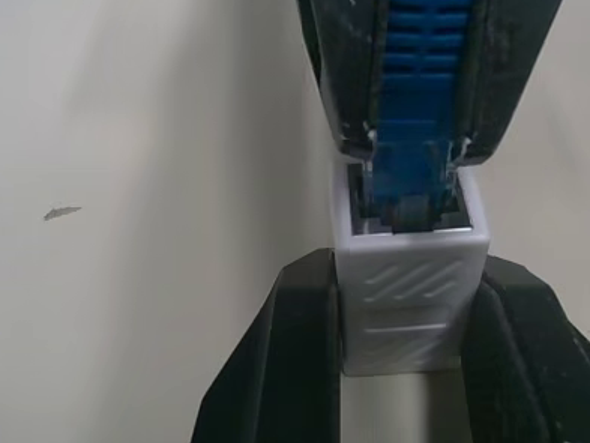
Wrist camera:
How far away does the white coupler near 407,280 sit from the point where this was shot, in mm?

80 millimeters

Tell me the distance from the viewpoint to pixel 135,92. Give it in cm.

14.8 centimeters

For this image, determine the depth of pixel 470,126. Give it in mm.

64 millimeters

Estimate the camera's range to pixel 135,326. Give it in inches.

4.2 inches

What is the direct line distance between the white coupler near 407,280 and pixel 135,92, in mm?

95 millimeters

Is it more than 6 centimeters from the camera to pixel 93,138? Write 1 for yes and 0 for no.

1

